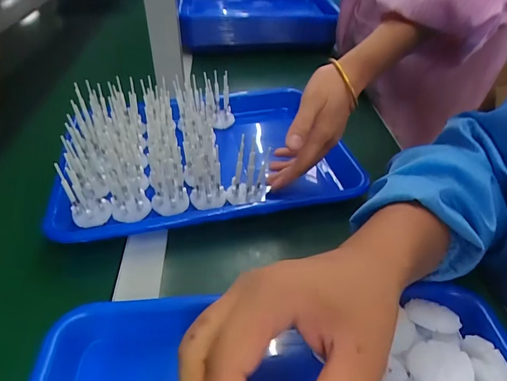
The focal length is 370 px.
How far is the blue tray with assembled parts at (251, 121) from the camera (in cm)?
45.1
